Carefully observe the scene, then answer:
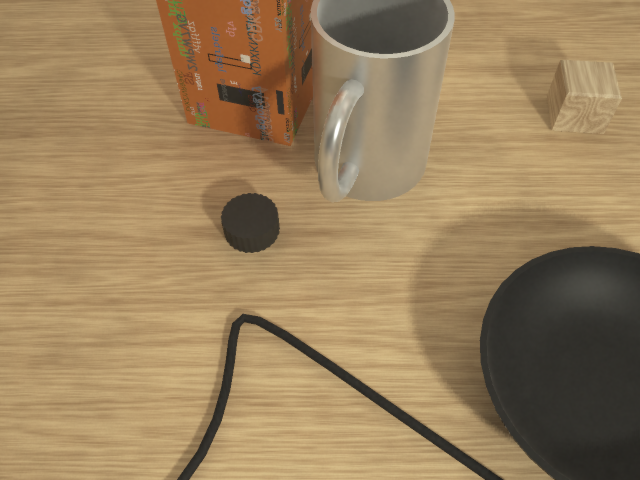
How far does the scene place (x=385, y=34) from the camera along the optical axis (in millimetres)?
343

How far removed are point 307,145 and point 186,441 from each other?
19.0 centimetres

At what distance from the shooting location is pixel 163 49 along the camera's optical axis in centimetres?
44.1

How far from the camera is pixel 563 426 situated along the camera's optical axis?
281 mm

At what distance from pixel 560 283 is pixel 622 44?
0.23 m

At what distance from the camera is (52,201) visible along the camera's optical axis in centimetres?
36.3

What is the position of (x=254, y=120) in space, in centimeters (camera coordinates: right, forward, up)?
(-4.0, 37.6, 7.2)

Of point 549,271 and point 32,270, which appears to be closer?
point 549,271

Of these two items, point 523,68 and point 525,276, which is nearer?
point 525,276

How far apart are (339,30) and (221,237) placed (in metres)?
0.13

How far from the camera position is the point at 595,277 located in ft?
1.01

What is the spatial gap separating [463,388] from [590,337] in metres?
0.07

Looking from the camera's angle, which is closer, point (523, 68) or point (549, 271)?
point (549, 271)

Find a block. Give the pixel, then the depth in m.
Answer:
(583, 96), 0.365 m

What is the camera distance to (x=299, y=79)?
0.37 meters

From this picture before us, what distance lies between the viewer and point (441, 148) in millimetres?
384

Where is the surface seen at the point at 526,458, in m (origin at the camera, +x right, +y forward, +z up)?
(0.092, 0.277, -0.097)

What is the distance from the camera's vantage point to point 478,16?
1.504 feet
